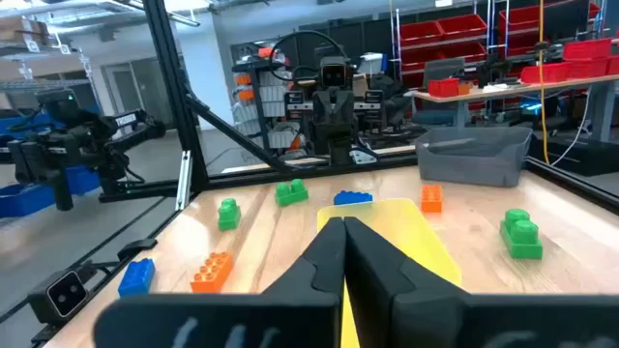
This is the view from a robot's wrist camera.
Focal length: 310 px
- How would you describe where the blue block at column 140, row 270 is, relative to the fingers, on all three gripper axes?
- Should be 24.5 cm to the left, 21.5 cm down and 25.7 cm forward.
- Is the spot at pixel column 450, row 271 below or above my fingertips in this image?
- The spot at pixel column 450, row 271 appears below the fingertips in the image.
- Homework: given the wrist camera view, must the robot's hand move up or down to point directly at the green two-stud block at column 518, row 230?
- Looks like down.
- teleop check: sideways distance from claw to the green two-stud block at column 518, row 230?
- Roughly 23.4 cm to the right.
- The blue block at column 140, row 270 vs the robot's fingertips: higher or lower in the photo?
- In the photo, the blue block at column 140, row 270 appears lower than the robot's fingertips.
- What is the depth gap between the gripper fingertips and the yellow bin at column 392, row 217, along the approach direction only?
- Around 27.8 cm forward.
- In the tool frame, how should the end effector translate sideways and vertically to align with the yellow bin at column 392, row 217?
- The alignment correction needed for the yellow bin at column 392, row 217 in the gripper's own frame is 9.8 cm to the right and 14.3 cm down.
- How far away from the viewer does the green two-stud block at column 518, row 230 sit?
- Somewhere near 36.6 cm.
